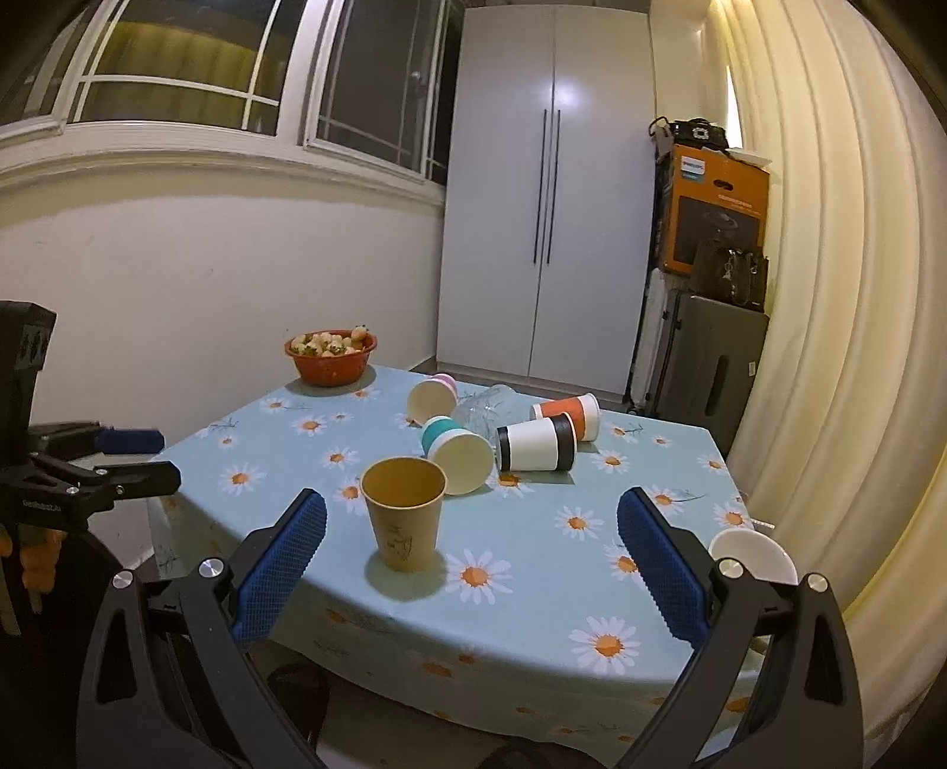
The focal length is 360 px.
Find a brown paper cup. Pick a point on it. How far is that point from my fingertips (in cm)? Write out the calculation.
Where the fingertips would meet: at (472, 493), depth ≈ 12.9 cm
Brown paper cup: at (402, 490), depth ≈ 30.9 cm
Ahead = object depth - fingertip depth = 30.9 - 12.9 = 18.0 cm
Right of the fingertips ≈ -5.9 cm
Down from the fingertips ≈ 4.8 cm
Straight-line distance = √(ahead² + right² + down²) = √(18.0² + (-5.9)² + 4.8²) = 19.5 cm
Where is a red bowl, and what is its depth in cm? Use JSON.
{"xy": [340, 370], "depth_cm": 62.7}
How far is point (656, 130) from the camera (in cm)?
113.4
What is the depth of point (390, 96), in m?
1.085
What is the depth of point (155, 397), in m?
0.563
